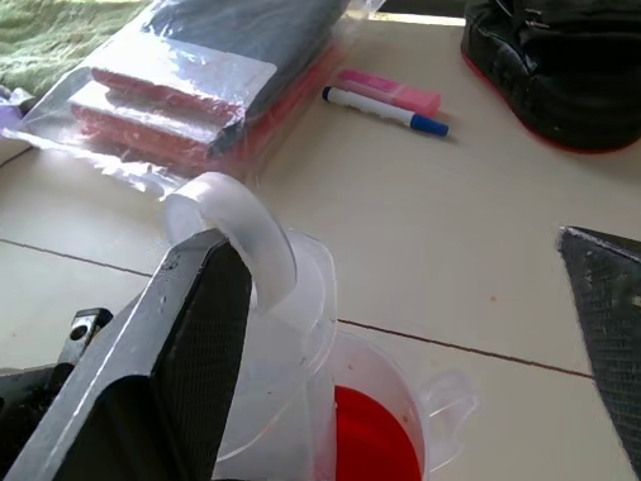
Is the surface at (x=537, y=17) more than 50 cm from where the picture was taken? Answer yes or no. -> No.
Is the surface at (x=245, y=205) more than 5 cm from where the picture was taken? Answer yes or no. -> Yes.
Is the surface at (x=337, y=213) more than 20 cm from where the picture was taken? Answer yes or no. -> Yes.
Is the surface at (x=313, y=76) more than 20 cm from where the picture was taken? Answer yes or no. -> Yes.
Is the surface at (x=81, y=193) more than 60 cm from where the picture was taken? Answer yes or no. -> No.
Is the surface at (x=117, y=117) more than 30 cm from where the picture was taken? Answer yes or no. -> Yes.
